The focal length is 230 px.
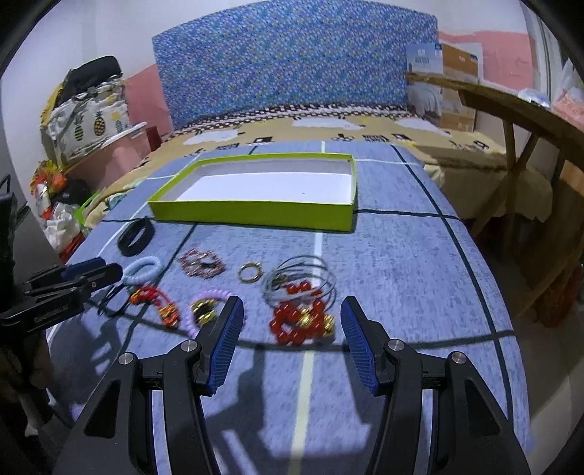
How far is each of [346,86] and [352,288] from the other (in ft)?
4.823

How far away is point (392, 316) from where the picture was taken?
0.499 ft

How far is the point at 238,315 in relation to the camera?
0.357 feet

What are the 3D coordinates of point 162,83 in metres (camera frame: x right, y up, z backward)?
(-0.913, 1.153, -1.089)

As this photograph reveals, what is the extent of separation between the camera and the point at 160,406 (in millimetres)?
107

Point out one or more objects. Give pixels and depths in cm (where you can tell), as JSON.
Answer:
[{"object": "pink beaded brooch", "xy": [201, 264], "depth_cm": 21.1}, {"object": "purple coil tie", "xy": [224, 295]}, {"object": "gold ring", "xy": [249, 272]}, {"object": "red knotted cord", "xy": [155, 301]}, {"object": "red bead bracelet", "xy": [298, 323]}]

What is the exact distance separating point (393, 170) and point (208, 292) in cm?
33.0

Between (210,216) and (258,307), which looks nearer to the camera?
(258,307)

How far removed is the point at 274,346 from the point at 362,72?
156.6 centimetres

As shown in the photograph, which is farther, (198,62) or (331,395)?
(198,62)

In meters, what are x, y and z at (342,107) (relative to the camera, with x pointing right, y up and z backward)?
(0.325, 0.852, -1.182)

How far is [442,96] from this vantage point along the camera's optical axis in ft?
2.573

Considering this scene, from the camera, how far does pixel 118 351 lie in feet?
0.455

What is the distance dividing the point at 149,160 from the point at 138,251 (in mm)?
835

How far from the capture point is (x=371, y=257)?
7.90 inches

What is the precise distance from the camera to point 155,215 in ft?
0.937

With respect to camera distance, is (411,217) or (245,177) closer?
(411,217)

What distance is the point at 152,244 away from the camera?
251mm
